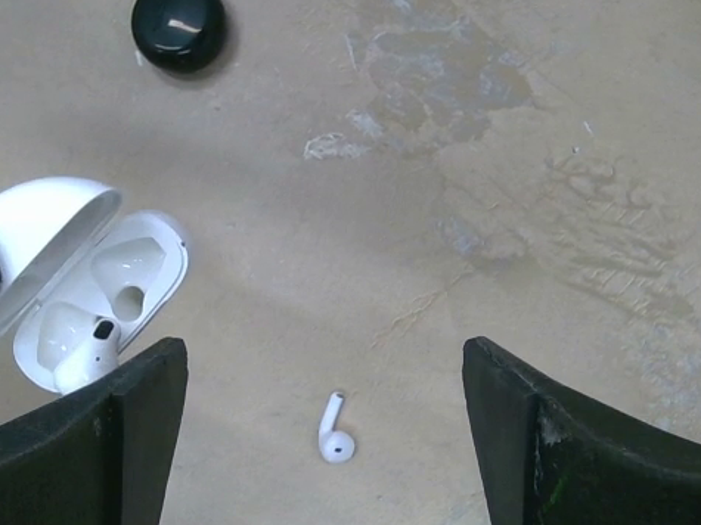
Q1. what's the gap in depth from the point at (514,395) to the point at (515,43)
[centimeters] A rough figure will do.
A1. 19cm.

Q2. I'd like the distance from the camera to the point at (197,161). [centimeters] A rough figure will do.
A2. 30cm.

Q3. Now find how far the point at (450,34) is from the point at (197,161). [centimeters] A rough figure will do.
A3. 15cm.

